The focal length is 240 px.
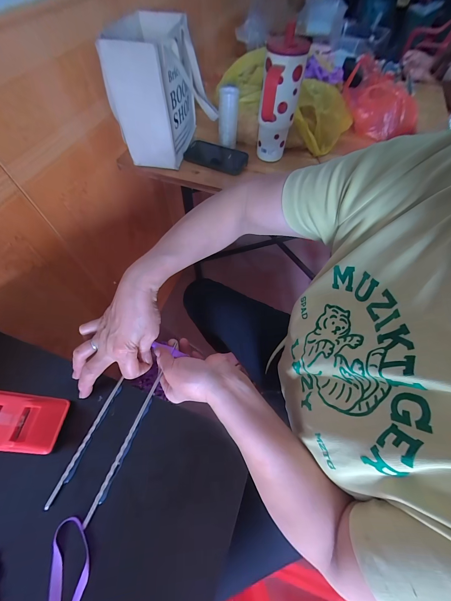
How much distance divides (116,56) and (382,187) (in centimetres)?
53.3

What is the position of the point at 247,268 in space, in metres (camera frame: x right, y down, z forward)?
(0.170, -0.245, 1.811)

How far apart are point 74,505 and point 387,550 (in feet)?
1.002

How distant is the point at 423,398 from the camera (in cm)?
16.3

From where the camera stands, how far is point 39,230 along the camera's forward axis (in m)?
0.492

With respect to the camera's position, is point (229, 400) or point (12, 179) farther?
point (12, 179)

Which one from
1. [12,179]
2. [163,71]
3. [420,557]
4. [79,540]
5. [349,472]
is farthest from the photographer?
[163,71]

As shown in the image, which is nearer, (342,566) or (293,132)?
(342,566)

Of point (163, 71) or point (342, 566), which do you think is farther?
point (163, 71)

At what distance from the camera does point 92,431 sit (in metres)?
0.298

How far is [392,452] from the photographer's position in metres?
0.165

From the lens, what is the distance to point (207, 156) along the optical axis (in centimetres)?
68.6

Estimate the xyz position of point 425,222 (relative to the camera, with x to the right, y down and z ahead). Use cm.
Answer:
(15.9, -6.2, 18.8)

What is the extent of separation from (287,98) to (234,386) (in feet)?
1.997

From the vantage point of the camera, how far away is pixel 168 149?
1.914ft

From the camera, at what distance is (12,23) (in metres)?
0.384

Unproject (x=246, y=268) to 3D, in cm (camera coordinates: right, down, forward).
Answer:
(16.3, -24.5, 180.9)

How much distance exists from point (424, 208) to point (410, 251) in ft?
0.116

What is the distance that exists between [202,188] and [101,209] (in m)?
0.265

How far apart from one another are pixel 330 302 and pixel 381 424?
0.436ft

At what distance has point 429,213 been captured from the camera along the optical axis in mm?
186

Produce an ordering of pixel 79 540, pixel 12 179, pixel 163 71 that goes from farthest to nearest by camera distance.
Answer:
1. pixel 163 71
2. pixel 12 179
3. pixel 79 540

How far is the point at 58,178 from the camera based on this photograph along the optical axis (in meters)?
0.498
